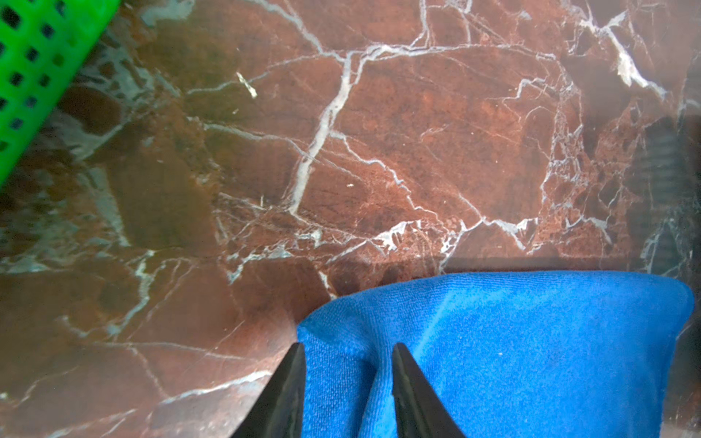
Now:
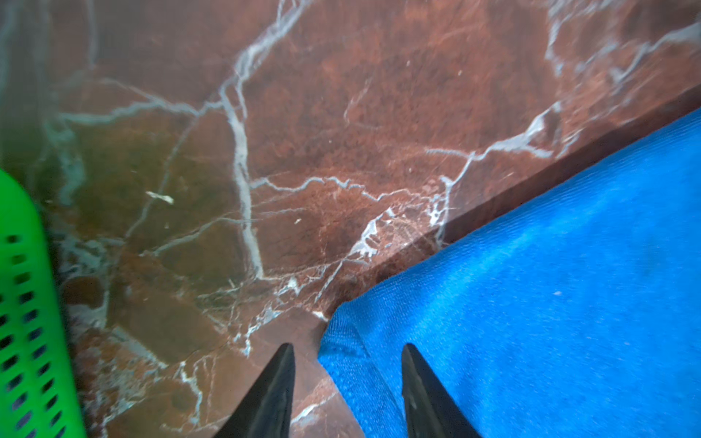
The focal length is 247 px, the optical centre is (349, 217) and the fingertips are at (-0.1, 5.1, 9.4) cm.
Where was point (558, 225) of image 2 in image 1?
[518, 299]
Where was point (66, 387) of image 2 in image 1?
out of view
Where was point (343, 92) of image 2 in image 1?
[428, 120]
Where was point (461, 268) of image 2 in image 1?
[454, 294]
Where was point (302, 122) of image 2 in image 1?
[392, 118]
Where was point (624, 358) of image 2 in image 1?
[521, 433]
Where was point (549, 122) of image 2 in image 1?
[529, 227]
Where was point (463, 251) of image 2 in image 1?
[461, 281]
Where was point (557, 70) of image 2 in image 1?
[542, 198]
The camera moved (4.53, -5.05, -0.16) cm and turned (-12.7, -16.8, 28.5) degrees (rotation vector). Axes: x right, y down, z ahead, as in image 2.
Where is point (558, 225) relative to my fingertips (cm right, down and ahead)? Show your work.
In image 1: (518, 299)
Lens distortion: small
Corrected for the turn = (518, 299) rotated by (12.7, 16.8, -28.5) degrees = (663, 122)
Parallax in x = 663 - 558 = 105 px
Pixels from centre = 663 - 349 = 314 px
Depth = (focal length · move right - pixels from centre · move ahead) / parallax = (247 · 4.53 - 314 · (-0.16)) / 105 = (1118.91 - (-50.24)) / 105 = 1169.15 / 105 = 11.1 cm
Right of the camera = (x - centre x) · depth / focal length = (558 - 349) · 11.1 / 247 = 9.4 cm
Down from the camera = (y - centre y) · depth / focal length = (225 - 217) · 11.1 / 247 = 0.4 cm
From the fingertips = (right, down, depth) - fingertips = (9.4, 0.4, 11.1) - (-0.1, 5.1, 9.4) = (9.5, -4.7, 1.7) cm
Between the fingers? no
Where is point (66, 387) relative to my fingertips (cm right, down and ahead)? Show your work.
In image 1: out of view, so can't triangulate
Estimated depth ≈ 11.1 cm
Right of the camera ≈ -12.8 cm
Down from the camera ≈ 7.2 cm
From the fingertips = (right, down, depth) - fingertips = (-12.8, 7.2, 11.1) - (-0.1, 5.1, 9.4) = (-12.7, 2.1, 1.7) cm
Between the fingers? no
